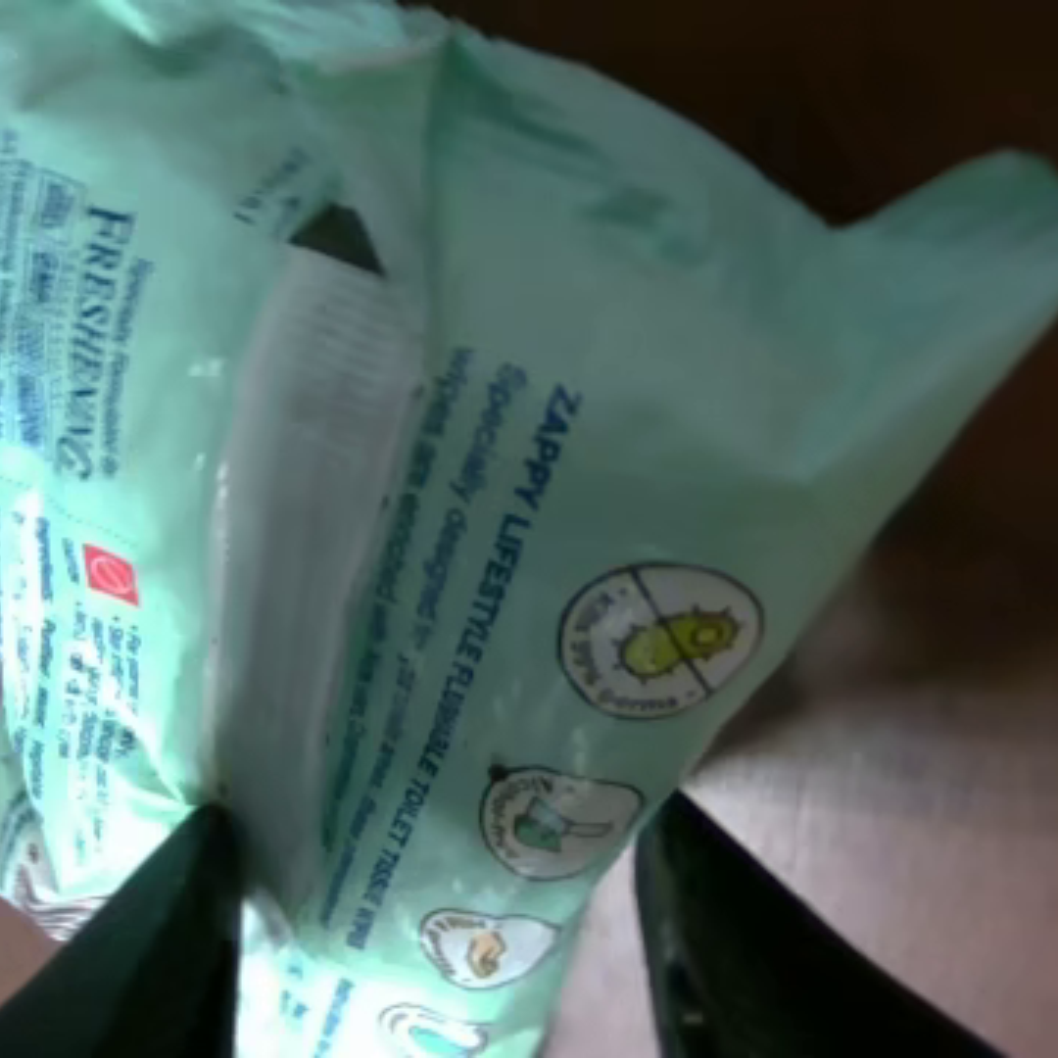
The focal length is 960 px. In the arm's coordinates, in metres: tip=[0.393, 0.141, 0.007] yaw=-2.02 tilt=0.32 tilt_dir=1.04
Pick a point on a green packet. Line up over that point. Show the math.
Green packet: at (474, 409)
Where the gripper would land: (409, 875)
Offset right in the image: about 0.007 m
Offset up in the image: about 0.051 m
Image right, in the arm's axes = (cos(yaw), sin(yaw)) = (cos(-2.02), sin(-2.02)) = (-0.434, -0.901)
Image up, in the arm's axes = (-sin(yaw), cos(yaw)) = (0.901, -0.434)
Move = offset right * image right + offset up * image up = 0.007 * (-0.434, -0.901) + 0.051 * (0.901, -0.434) = (0.043, -0.028) m
Target = tip + move = (0.393, 0.141) + (0.043, -0.028) = (0.436, 0.113) m
Distance to move = sqrt(0.043^2 + (-0.028)^2) = 0.051 m
Lined up already (within 0.02 m)? 0.051 >= 0.02, so no
